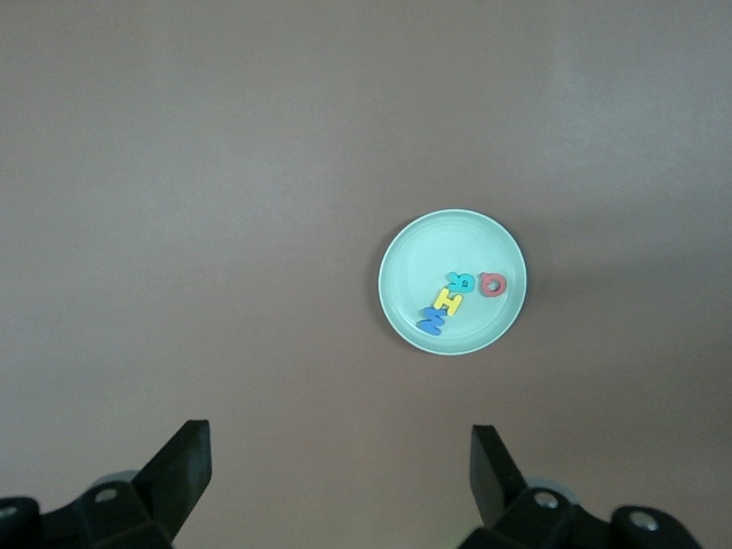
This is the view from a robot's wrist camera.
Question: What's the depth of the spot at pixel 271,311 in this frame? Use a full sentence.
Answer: From where the picture was taken, the spot at pixel 271,311 is about 637mm away.

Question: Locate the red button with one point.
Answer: I can't find the red button in this picture.

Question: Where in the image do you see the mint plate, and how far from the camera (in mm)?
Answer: 435,246, 613mm

